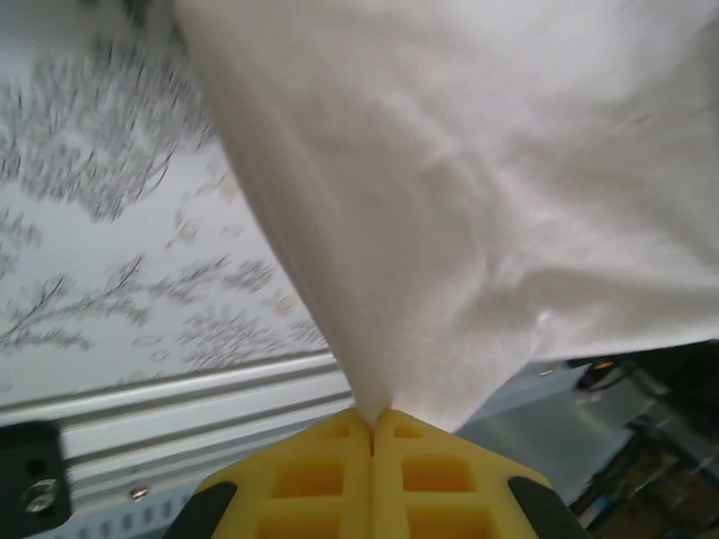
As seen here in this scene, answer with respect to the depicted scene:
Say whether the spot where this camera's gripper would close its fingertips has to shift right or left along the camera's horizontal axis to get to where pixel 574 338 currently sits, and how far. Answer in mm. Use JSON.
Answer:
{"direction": "right", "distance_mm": 101}

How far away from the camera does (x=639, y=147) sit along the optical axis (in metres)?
0.231

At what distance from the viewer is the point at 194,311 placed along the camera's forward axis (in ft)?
0.644

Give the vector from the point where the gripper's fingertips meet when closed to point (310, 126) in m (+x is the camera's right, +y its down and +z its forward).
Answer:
(-0.021, -0.086, 0.064)

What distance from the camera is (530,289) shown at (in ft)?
0.695

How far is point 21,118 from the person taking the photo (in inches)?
5.04

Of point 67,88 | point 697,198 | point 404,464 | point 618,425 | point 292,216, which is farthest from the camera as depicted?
point 618,425

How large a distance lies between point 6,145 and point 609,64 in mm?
251

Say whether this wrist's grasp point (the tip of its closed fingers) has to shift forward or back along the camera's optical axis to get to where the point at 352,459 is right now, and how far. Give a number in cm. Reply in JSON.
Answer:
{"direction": "back", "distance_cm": 2.5}

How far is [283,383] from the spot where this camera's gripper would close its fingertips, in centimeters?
17.0

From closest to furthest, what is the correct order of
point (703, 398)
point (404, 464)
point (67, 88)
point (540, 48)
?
point (404, 464), point (67, 88), point (540, 48), point (703, 398)

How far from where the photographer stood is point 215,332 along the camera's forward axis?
20.8 cm

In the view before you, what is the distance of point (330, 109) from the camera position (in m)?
0.161

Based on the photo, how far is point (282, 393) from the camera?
0.259m

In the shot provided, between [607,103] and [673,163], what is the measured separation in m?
0.051

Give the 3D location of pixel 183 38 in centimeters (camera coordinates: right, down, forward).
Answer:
(-5.6, -7.2, 13.5)

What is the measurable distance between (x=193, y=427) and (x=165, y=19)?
19.7 cm

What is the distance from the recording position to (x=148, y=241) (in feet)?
0.551

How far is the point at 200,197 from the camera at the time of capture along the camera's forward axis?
6.60 inches

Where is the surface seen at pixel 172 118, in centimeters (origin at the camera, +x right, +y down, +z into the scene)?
(-6.5, -5.1, 14.7)

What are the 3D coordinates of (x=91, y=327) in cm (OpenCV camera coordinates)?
(-11.0, 2.3, 17.6)

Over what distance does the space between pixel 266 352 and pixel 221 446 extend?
0.073m

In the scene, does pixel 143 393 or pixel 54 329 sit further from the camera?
pixel 143 393

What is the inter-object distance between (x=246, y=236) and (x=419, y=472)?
0.139 m

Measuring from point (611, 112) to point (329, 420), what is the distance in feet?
0.737

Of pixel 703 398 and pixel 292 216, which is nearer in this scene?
pixel 292 216

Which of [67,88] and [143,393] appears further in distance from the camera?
[143,393]
